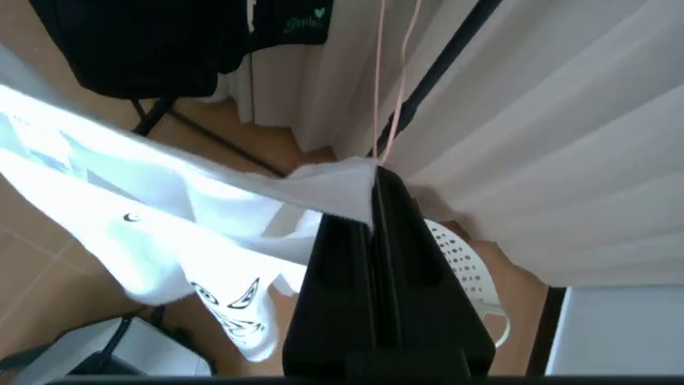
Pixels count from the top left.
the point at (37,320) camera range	1046 mm
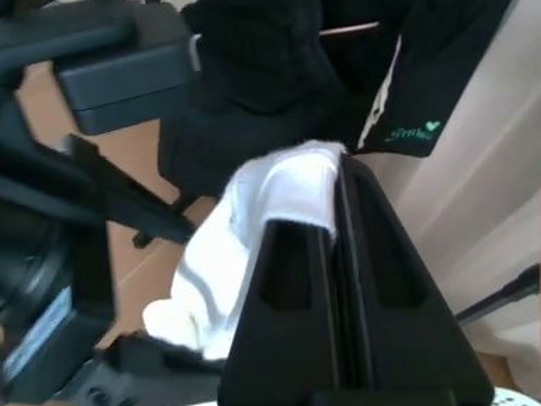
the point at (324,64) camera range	496 mm
